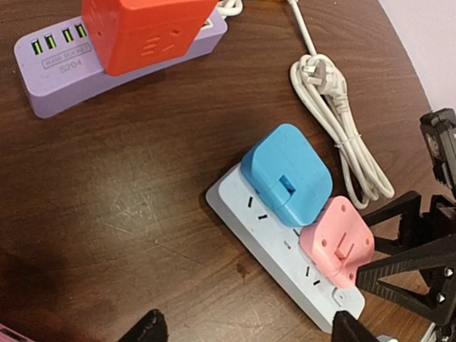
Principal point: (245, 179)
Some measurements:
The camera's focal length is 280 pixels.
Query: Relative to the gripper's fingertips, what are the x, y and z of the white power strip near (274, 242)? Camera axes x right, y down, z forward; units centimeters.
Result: [1.8, -0.9, 9.9]
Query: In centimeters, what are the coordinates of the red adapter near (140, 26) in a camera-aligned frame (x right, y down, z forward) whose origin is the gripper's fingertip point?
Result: [-5.4, -12.8, 2.8]
